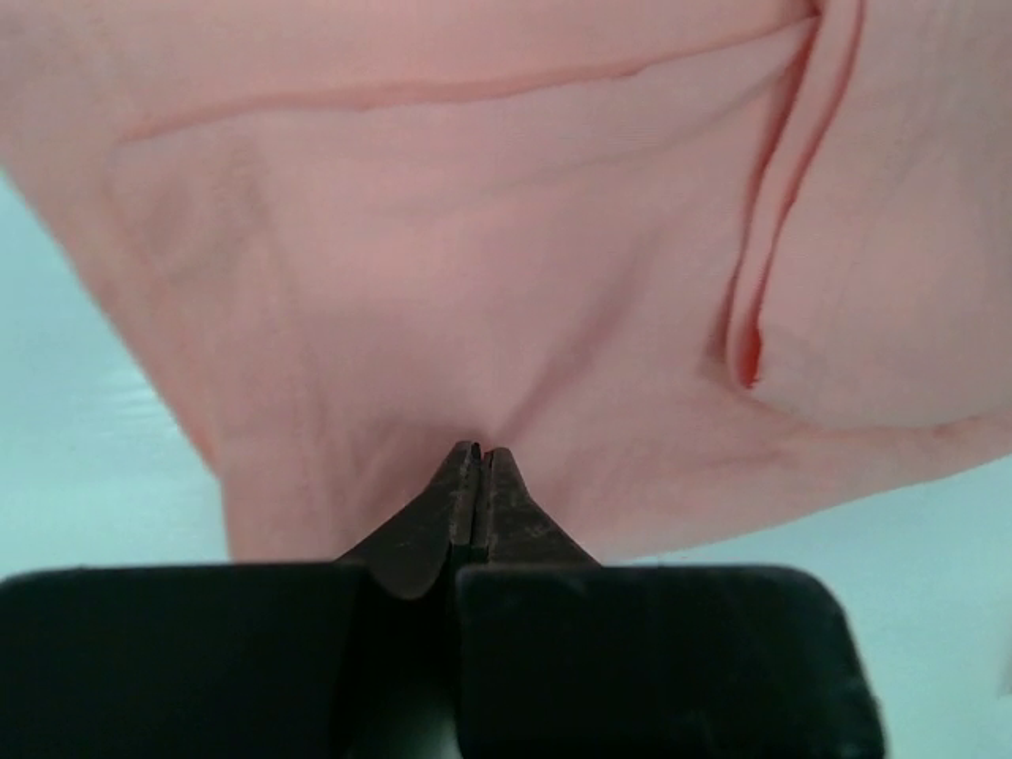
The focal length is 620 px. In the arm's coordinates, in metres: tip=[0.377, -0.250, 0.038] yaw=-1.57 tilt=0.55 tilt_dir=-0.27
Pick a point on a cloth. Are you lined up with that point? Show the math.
Cloth: pixel (672, 249)
Spot straight below the gripper: (478, 430)
Gap right in the picture ≈ 0.050 m
Gap up in the picture ≈ 0.045 m
Picture right, in the arm's axes = (cos(yaw), sin(yaw)) = (cos(-1.57), sin(-1.57)) = (0.001, -1.000)
Picture up, in the arm's axes = (-sin(yaw), cos(yaw)) = (1.000, 0.001)
Move = gap right × picture right + gap up × picture up = 0.050 × (0.001, -1.000) + 0.045 × (1.000, 0.001) = (0.045, -0.050) m
New position = tip + move = (0.377, -0.250) + (0.045, -0.050) = (0.422, -0.300) m
Distance to move = √(0.045² + (-0.050)²) = 0.067 m
Lined up (within 0.02 m)? 0.067 ≥ 0.02, so no
